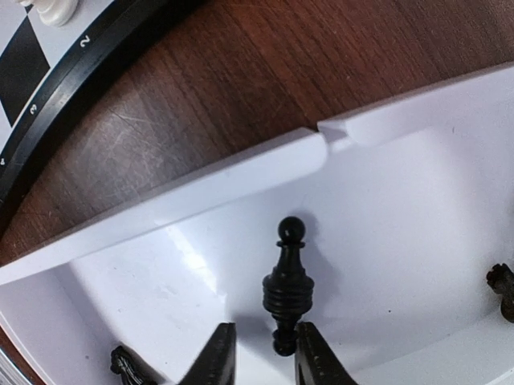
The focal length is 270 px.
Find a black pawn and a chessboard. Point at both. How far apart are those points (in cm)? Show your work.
Black pawn: at (287, 286), depth ≈ 7.8 cm
Chessboard: at (52, 66), depth ≈ 6.5 cm
Difference across the image ≈ 10.4 cm
Depth difference = 7.8 - 6.5 = 1.3 cm
Distance = √(difference across the image² + depth difference²) = √(10.4² + 1.3²) = 10.5 cm
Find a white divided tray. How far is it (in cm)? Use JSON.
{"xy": [400, 188], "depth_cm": 7.7}
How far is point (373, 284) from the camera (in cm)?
8.5
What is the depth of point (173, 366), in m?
0.105
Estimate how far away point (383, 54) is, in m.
0.071
